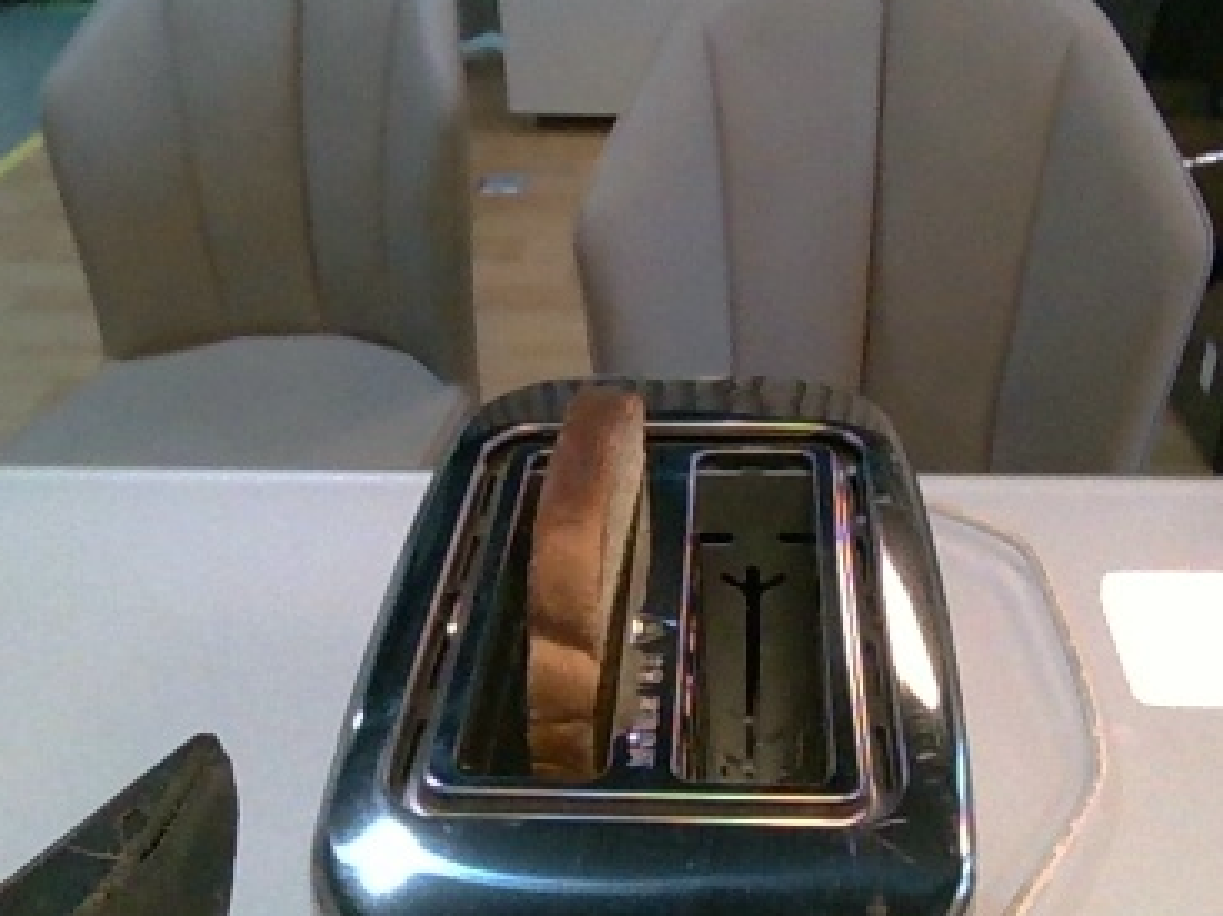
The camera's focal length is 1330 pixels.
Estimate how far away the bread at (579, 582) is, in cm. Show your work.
Real size ≈ 2.7 cm
Endpoints: (527, 577), (626, 588)
Apparent size = √((626 - 527)² + (588 - 577)²) = 100 px
Distance = focal length × real size / apparent size = 1330 × 2.7 / 100 = 35.9 cm
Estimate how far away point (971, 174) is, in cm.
108.5
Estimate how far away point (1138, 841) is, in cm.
53.7
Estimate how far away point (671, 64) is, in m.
1.048
